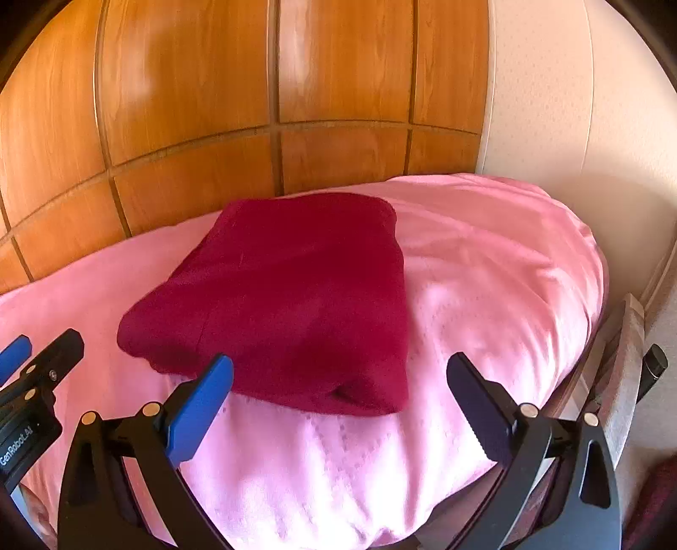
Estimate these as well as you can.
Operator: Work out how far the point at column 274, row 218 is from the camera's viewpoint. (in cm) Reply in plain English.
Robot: 24.4 cm or so.
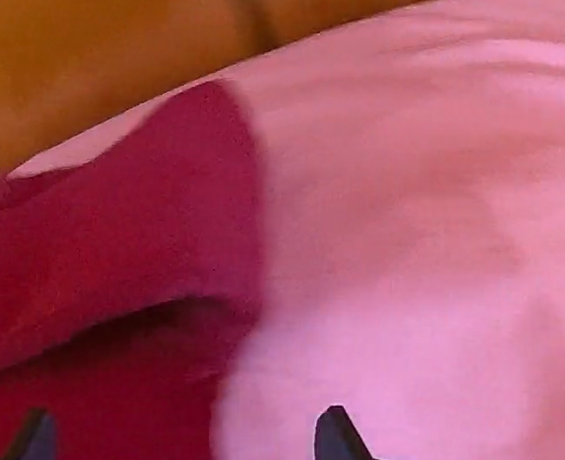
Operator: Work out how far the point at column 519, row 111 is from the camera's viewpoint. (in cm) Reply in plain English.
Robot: 25.7 cm or so.
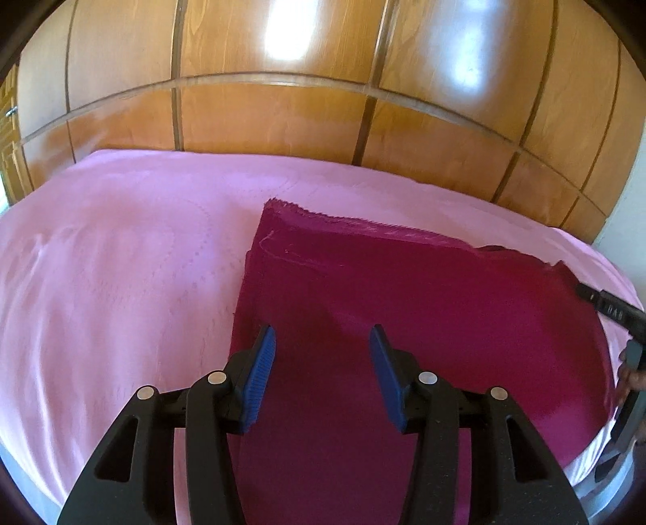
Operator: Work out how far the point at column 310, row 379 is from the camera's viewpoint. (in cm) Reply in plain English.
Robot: 12.6 cm or so.
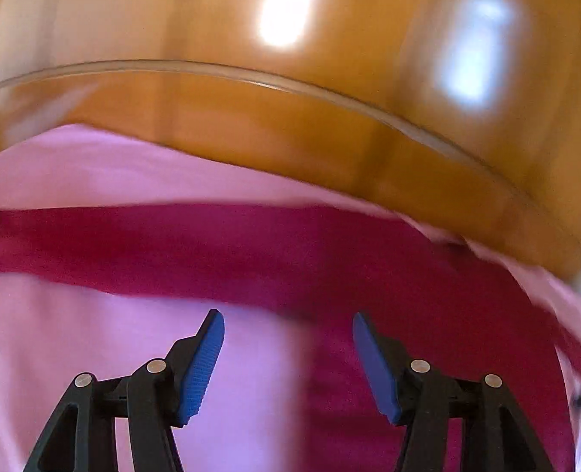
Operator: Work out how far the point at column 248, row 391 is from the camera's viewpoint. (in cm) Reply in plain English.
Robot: 13.7 cm or so.
